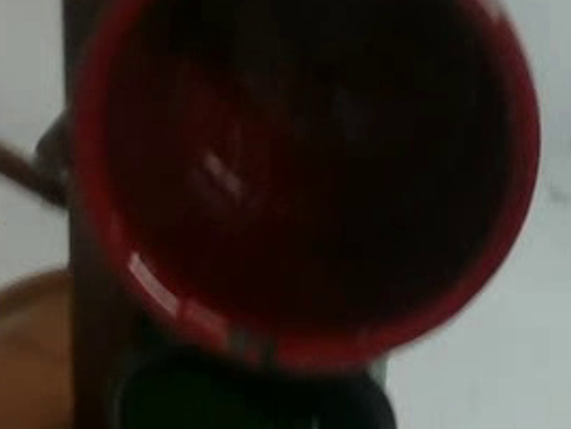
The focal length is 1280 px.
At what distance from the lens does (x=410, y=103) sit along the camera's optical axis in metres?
0.332

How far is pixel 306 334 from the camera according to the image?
29.0 centimetres

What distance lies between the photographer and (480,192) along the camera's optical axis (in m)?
0.294

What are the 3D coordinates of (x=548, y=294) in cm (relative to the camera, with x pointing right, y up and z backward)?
(11.8, -3.6, -57.0)

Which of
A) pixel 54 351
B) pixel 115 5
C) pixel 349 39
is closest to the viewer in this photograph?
pixel 115 5

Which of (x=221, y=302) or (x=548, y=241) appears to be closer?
(x=221, y=302)

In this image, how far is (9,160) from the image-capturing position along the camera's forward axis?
0.367 metres

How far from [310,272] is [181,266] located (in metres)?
0.037

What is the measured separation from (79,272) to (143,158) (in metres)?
0.101

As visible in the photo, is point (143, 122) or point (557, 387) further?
point (557, 387)

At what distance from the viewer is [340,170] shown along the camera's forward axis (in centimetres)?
34.6

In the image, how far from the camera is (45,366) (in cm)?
50.5

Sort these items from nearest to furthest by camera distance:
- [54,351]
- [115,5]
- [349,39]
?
[115,5]
[349,39]
[54,351]

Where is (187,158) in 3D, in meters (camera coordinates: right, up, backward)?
(-0.025, 0.014, -0.331)

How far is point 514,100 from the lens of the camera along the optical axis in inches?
10.40

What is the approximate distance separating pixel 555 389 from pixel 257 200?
24.1 cm

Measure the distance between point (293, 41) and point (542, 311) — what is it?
0.270m

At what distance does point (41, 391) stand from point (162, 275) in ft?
0.737

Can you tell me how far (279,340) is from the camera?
0.286m

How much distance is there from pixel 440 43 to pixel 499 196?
0.054m

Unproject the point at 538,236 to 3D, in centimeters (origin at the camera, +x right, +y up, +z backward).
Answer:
(11.8, -1.0, -59.3)

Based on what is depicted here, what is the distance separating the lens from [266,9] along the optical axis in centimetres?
32.7

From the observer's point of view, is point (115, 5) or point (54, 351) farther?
point (54, 351)
